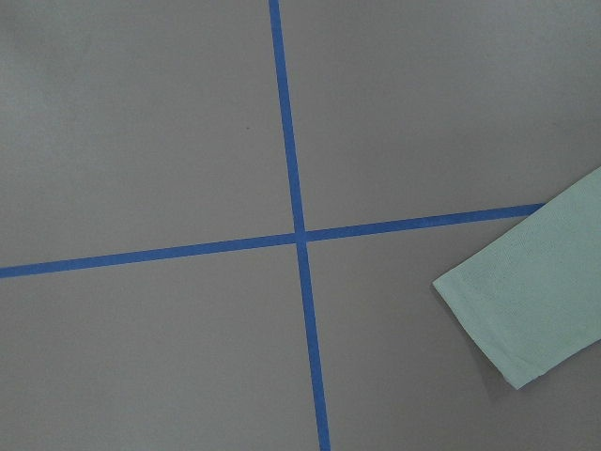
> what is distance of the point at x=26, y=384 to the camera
~41 cm.
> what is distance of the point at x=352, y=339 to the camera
~41 cm.
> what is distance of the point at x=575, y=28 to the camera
~43 cm.
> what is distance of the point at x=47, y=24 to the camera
~45 cm.
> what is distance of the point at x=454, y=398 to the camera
~40 cm.
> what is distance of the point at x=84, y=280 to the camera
~42 cm.
